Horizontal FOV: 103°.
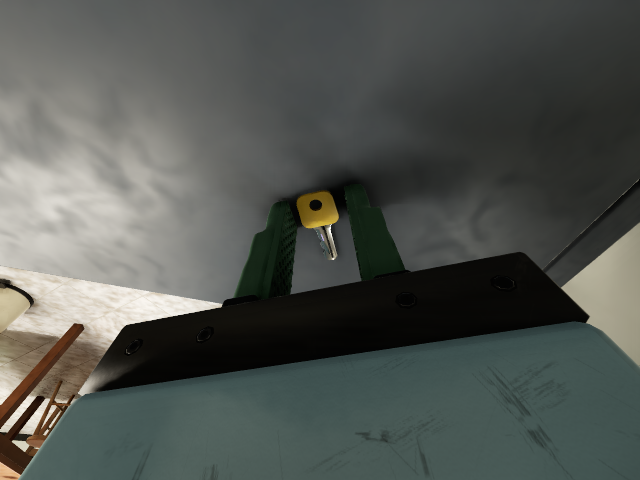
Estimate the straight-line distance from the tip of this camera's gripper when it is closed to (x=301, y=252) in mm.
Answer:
36

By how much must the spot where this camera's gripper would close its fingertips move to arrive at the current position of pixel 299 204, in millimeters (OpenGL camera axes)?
(-11, 2, 4)

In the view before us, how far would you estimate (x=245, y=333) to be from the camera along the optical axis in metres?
0.063

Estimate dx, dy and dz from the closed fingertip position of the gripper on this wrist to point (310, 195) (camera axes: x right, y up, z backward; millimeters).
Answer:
(-5, 6, 7)

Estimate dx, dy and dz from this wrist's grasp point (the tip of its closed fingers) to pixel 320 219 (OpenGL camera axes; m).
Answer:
(0.001, -0.007, -0.002)

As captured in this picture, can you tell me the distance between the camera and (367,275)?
0.086 m

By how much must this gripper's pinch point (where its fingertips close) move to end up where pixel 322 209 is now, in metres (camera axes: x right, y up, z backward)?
(0.002, -0.001, 0.002)

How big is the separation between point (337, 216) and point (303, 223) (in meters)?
0.021

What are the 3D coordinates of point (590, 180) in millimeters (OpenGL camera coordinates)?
(149, 33, -142)

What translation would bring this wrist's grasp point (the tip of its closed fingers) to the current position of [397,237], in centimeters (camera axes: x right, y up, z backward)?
(5.0, -1.7, -1.3)

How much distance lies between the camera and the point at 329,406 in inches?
1.75

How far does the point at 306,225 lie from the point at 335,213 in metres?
0.019

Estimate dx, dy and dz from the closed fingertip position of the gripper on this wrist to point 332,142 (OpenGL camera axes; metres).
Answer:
(0.007, 0.030, 0.022)

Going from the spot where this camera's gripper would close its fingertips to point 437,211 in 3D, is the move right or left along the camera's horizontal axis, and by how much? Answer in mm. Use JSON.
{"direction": "right", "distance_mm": 70}

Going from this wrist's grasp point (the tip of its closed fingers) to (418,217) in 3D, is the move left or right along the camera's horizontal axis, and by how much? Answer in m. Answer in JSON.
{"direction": "right", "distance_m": 0.060}

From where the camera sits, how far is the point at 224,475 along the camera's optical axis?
1.59 inches

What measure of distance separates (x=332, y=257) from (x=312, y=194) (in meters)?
0.048

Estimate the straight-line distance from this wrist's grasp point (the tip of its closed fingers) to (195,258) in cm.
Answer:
9.3

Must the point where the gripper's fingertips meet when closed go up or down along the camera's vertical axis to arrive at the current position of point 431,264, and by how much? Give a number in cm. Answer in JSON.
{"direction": "down", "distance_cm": 3.6}

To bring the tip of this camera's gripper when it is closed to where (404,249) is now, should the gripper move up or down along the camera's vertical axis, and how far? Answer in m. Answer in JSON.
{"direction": "down", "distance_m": 0.025}
